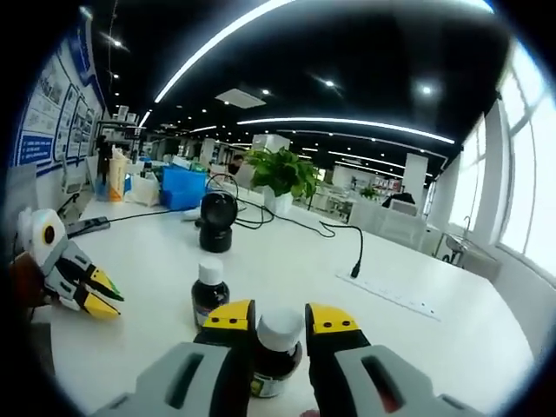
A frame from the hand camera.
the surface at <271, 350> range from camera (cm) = 9.5
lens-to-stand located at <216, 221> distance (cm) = 38.4
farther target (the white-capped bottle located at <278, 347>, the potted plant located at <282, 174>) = potted plant
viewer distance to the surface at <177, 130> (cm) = 498.1
